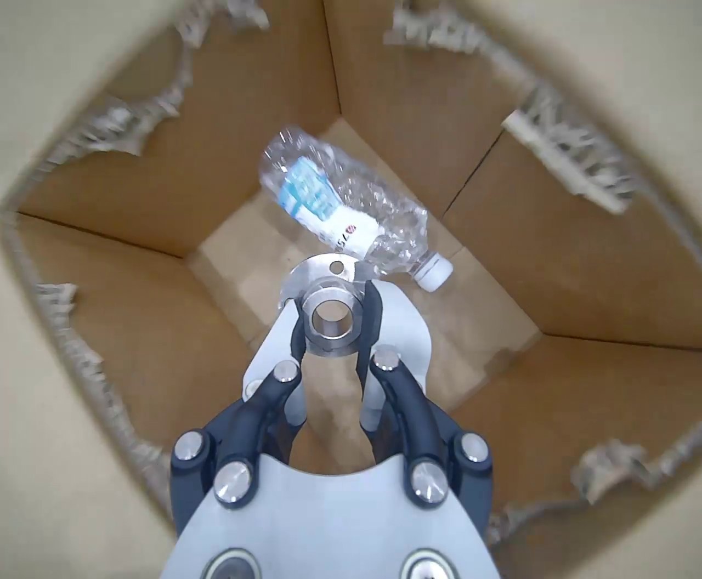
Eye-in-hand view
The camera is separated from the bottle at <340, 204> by 20.9 centimeters.
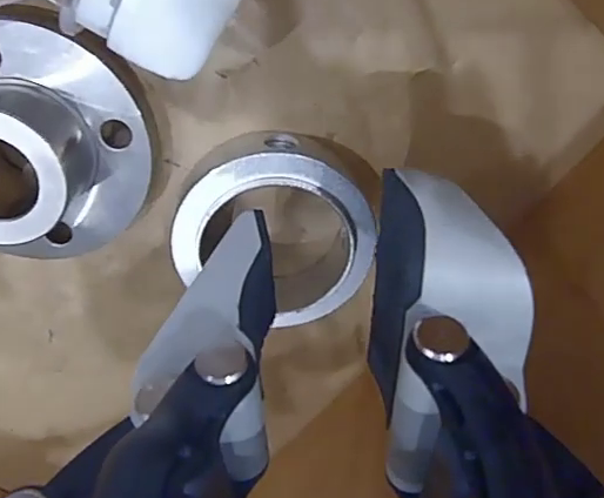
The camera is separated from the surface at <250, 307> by 10.4 centimeters.
